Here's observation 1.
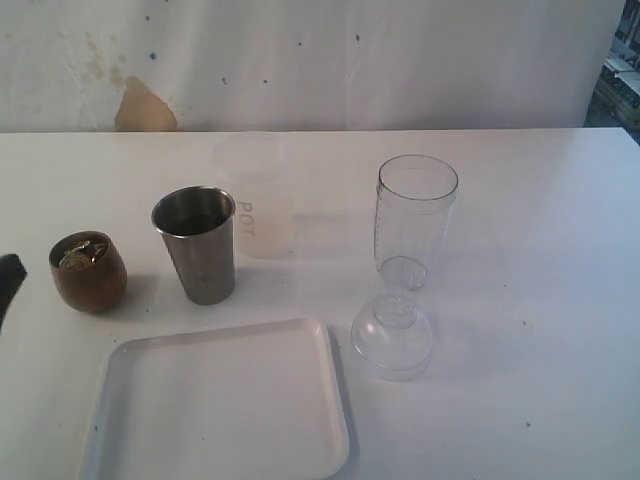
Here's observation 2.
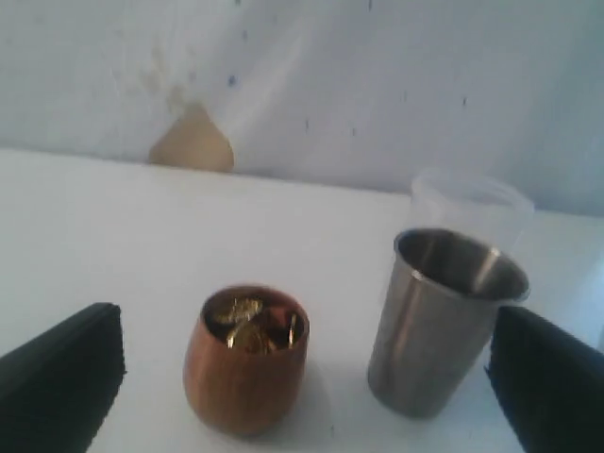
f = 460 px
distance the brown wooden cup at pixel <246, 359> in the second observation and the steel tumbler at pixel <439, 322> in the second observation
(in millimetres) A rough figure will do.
117
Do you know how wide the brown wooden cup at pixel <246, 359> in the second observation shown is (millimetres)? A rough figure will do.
70
